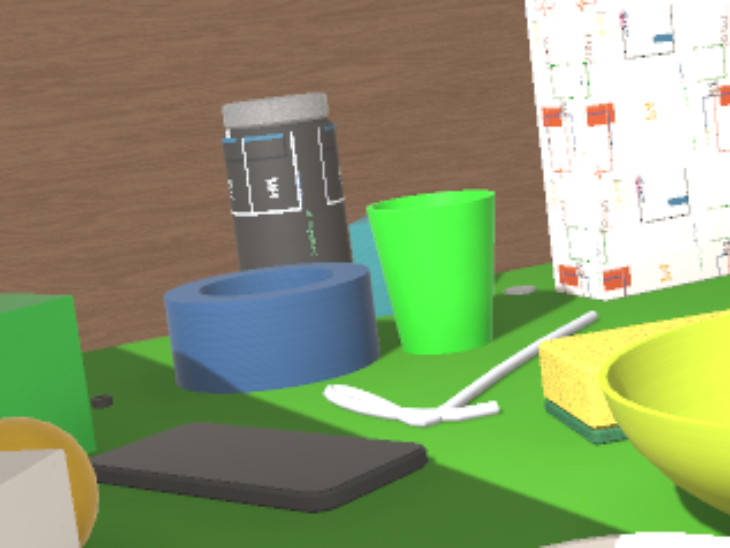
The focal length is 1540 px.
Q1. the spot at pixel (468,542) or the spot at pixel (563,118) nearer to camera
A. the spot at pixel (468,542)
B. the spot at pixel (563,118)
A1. A.

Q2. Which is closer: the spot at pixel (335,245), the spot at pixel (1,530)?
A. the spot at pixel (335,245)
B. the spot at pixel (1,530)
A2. B.

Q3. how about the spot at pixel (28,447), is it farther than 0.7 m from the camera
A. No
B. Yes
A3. A.

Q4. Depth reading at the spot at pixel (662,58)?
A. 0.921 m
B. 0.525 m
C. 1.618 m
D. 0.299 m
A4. A.

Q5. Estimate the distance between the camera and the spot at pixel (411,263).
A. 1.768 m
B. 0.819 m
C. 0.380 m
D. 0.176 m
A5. B.

